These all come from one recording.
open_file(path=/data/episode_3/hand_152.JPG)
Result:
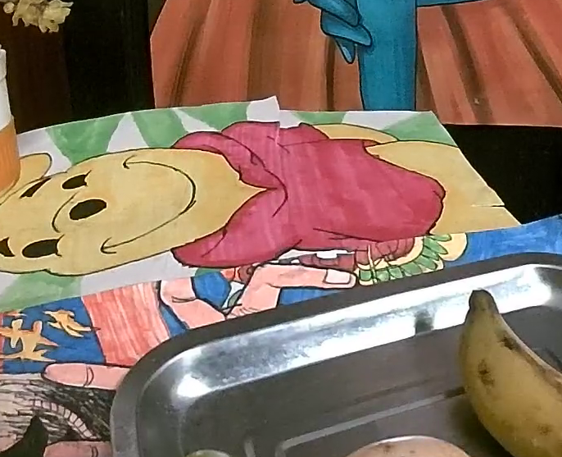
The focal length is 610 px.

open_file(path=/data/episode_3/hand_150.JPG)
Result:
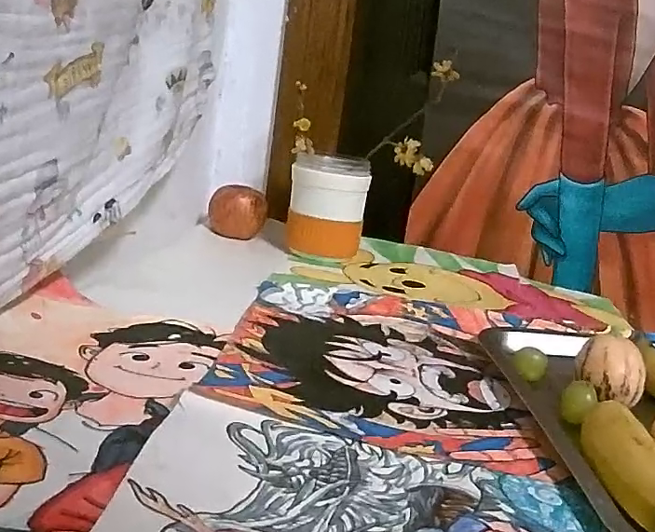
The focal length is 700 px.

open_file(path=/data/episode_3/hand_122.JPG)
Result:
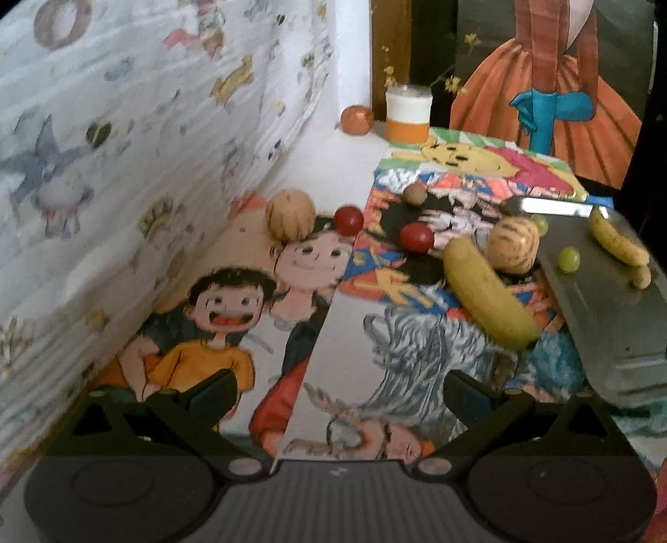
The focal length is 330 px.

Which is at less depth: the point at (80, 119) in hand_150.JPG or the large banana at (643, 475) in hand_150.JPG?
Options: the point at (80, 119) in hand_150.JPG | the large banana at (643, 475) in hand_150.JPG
the large banana at (643, 475) in hand_150.JPG
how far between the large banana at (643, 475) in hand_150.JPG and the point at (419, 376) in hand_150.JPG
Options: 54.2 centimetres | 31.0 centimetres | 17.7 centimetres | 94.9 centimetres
17.7 centimetres
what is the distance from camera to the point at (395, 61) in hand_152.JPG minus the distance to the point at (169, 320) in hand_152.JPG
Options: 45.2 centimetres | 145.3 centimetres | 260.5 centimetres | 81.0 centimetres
45.2 centimetres
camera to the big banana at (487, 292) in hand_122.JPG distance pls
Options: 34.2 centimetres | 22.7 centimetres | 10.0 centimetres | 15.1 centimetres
22.7 centimetres
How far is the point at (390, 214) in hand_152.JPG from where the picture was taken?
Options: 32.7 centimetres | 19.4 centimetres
32.7 centimetres
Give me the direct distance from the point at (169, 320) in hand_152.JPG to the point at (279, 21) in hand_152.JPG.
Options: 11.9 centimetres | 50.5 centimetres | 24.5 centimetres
50.5 centimetres
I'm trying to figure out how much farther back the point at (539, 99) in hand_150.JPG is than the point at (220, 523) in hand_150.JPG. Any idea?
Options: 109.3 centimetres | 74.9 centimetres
74.9 centimetres
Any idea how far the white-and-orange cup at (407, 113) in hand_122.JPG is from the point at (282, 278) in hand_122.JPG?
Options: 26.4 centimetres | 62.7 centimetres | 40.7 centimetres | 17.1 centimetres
40.7 centimetres
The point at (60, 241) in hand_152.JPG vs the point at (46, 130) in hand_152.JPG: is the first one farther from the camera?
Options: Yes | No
No
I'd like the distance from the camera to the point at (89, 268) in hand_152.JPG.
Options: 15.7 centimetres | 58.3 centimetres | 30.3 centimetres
30.3 centimetres
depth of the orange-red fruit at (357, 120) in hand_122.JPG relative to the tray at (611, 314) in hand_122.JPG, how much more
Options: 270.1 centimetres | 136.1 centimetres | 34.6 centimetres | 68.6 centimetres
34.6 centimetres
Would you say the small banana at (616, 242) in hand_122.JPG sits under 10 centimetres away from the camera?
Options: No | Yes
No
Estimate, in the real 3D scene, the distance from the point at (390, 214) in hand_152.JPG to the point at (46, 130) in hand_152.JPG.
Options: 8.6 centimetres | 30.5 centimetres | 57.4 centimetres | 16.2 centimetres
30.5 centimetres
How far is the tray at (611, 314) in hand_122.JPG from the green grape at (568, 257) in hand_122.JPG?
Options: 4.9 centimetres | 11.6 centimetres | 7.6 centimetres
7.6 centimetres
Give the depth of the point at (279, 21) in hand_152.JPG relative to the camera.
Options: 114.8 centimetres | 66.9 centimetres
66.9 centimetres
